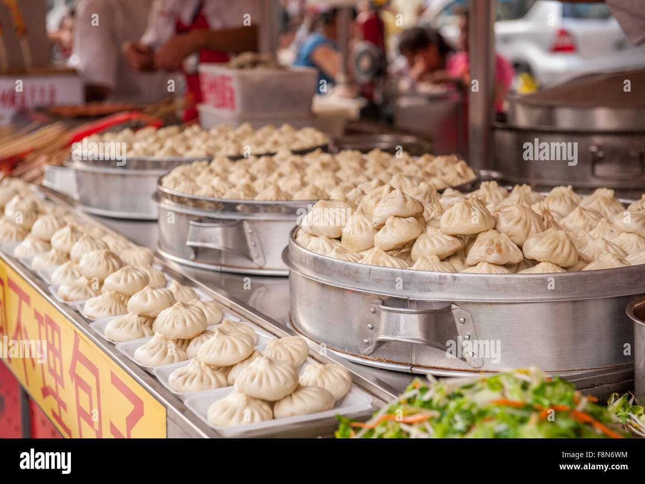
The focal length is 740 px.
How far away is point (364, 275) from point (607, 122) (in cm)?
198

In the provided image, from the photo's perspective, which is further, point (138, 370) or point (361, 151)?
point (361, 151)

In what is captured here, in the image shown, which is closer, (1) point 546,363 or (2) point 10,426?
(1) point 546,363

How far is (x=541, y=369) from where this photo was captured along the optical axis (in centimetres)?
155

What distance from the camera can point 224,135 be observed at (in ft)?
11.9

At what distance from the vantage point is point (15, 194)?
10.7 feet

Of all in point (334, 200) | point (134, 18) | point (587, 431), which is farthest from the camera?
point (134, 18)

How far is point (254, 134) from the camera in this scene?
3.69 meters

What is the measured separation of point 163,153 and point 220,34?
2445mm

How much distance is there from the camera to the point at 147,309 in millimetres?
1902

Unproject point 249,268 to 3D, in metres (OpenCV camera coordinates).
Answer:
(-0.25, 0.09, 2.48)

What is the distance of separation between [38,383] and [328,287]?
3.96 feet

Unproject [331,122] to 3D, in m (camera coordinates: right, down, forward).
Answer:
(0.06, -0.76, 4.70)

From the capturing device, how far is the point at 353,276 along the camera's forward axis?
5.40 ft

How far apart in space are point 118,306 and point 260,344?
50 centimetres

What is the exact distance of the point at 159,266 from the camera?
2.48 m

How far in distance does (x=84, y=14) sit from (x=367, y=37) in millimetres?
3638

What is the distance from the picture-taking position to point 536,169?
131 inches

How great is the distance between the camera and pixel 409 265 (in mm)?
1712

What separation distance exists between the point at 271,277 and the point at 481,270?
102 centimetres

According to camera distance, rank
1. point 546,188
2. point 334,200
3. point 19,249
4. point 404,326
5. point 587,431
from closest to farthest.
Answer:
point 587,431
point 404,326
point 334,200
point 19,249
point 546,188

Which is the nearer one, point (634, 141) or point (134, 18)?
point (634, 141)

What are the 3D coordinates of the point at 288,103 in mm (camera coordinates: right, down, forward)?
(-198, -799, 4239)
